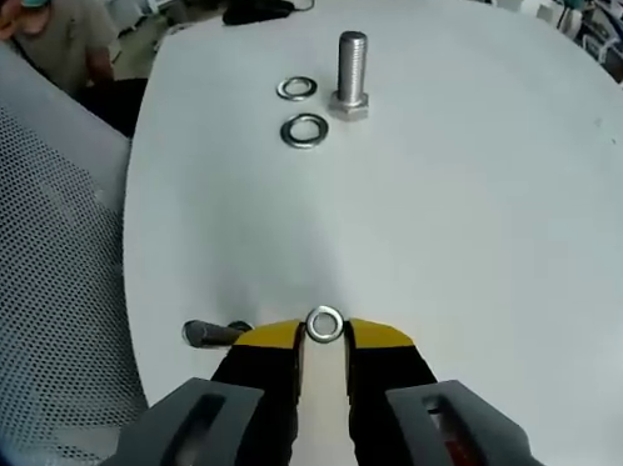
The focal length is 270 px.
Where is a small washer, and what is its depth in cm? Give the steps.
Pixel: (287, 133)
Edge pixels: (280, 131), (328, 131)
Size in pixels = 328 - 280 = 48 px
Real size: about 3.5 cm
Depth = focal length * real size / size in pixels = 270 * 3.5 / 48 = 19.7 cm
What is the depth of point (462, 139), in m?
0.185
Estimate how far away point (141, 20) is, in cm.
269.8
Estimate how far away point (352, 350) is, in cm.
8.3
